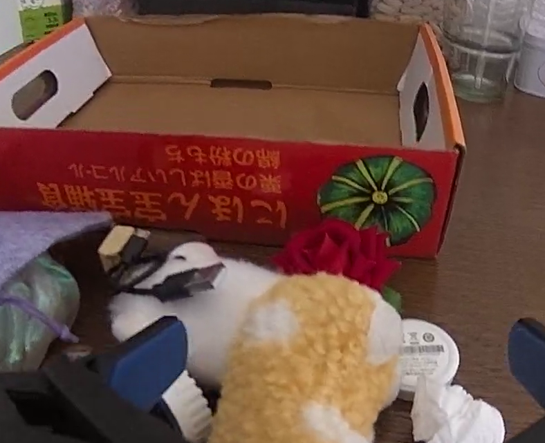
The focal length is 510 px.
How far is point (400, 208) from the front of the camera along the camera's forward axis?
259 mm

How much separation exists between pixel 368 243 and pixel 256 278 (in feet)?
0.241

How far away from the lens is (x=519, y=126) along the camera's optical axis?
0.411 metres

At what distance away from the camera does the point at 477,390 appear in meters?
0.208

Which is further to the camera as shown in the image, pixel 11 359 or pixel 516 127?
pixel 516 127

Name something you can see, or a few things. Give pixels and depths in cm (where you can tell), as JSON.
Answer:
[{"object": "glass", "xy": [483, 54]}, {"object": "open red cardboard box", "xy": [182, 186], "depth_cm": 27.4}, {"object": "round white tin", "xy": [427, 355], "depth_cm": 21.7}, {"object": "yellow-and-white plush toy", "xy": [306, 365], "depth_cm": 16.2}]

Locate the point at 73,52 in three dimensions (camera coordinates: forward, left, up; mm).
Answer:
(443, 192, 155)

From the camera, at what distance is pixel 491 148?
1.245ft

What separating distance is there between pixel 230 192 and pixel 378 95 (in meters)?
0.242

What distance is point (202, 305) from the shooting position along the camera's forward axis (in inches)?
7.48

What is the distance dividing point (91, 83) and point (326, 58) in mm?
226

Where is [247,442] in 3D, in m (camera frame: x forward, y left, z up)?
(0.146, 0.009, -0.067)

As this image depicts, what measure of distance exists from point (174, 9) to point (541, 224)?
0.461 metres

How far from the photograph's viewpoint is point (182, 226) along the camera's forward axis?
0.293 meters

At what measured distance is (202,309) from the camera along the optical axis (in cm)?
18.9

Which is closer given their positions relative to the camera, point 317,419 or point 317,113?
point 317,419

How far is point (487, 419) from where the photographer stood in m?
0.174

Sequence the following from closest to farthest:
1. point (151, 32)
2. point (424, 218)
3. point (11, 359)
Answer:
point (11, 359)
point (424, 218)
point (151, 32)
